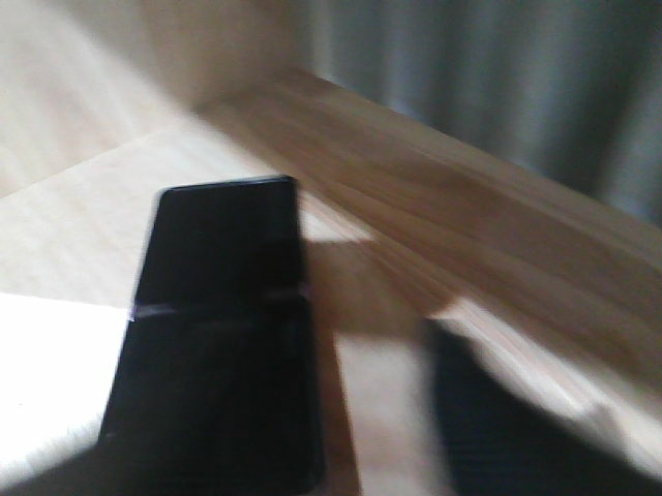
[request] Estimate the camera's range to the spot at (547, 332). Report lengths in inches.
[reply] 8.3 in
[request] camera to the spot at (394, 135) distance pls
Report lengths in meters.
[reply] 0.333 m
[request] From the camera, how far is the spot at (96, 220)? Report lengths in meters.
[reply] 0.279 m
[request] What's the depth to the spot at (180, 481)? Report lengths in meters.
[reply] 0.113 m
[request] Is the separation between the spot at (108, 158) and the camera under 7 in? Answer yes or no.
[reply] no
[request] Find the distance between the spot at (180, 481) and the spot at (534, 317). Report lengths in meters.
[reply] 0.157 m
